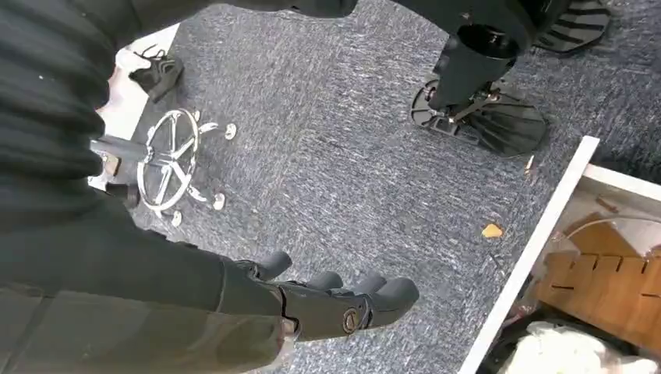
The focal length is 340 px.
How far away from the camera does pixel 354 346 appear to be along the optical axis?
0.701m

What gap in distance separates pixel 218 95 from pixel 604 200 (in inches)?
41.41

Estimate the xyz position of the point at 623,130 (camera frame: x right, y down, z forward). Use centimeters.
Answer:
(45.5, -9.2, 51.8)

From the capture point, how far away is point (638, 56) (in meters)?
0.528

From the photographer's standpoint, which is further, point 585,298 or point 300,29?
point 300,29

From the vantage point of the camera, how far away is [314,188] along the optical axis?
845mm

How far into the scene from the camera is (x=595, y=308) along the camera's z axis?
45.8 cm

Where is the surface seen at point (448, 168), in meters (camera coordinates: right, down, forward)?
(0.231, -0.041, 0.661)

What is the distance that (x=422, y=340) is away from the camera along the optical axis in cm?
62.5

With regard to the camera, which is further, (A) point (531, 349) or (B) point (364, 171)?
(B) point (364, 171)

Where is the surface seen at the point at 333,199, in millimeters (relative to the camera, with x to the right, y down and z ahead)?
(6, 25, 806)

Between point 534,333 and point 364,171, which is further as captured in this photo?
point 364,171

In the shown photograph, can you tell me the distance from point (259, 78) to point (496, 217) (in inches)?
30.59

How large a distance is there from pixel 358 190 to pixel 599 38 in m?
0.510

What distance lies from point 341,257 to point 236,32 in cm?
83.9

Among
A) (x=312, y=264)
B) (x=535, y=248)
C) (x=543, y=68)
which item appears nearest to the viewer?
(x=535, y=248)

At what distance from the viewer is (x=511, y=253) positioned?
1.869 ft

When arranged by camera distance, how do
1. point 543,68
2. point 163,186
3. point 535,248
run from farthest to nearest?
point 163,186
point 543,68
point 535,248

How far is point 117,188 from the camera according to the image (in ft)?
4.403

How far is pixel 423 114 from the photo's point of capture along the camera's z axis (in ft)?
2.330

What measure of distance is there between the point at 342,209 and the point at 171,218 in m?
0.692

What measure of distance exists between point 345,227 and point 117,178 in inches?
44.06

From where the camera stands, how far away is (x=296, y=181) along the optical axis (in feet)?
2.894
